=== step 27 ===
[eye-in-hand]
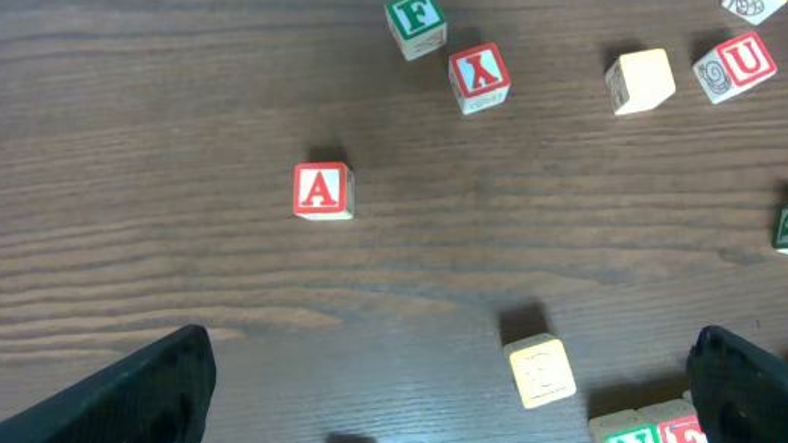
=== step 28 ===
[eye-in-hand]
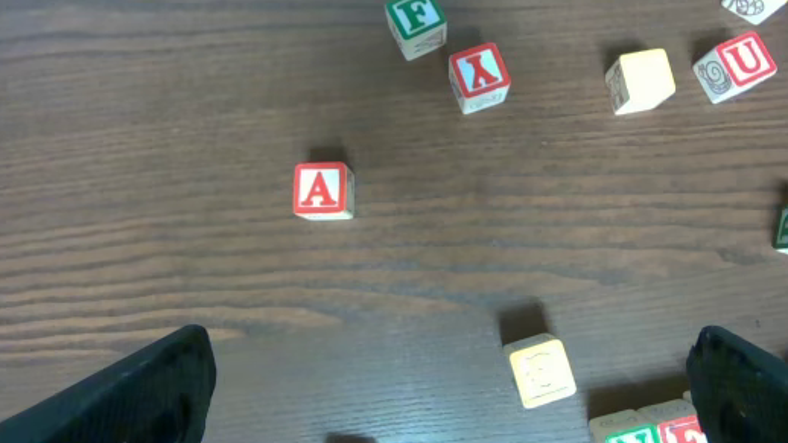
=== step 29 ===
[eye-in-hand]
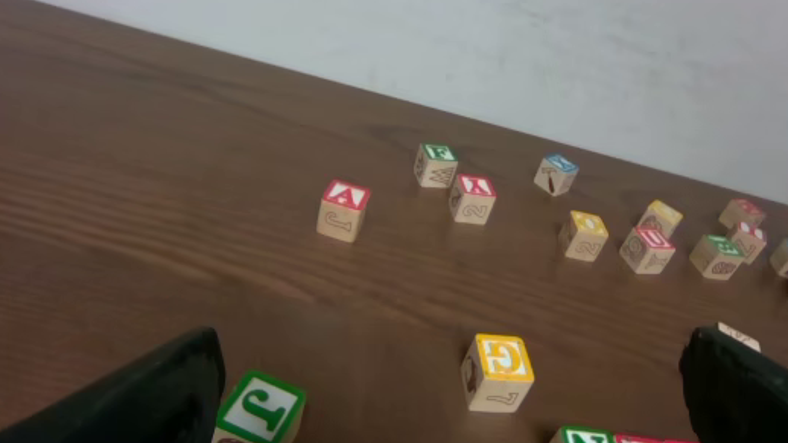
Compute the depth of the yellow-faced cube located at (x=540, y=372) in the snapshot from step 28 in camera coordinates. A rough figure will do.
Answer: 11in
